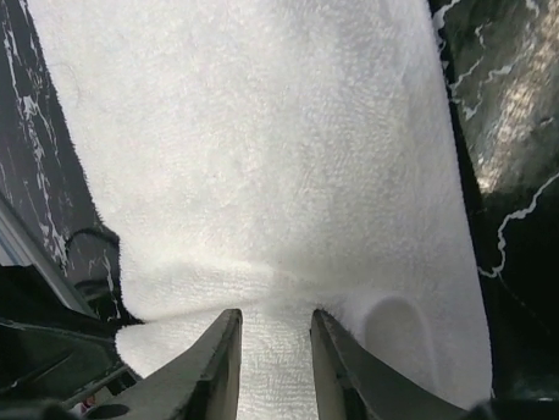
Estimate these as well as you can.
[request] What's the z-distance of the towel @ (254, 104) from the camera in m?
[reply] Approx. 0.140 meters
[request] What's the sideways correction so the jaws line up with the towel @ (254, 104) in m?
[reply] Left: 0.006 meters
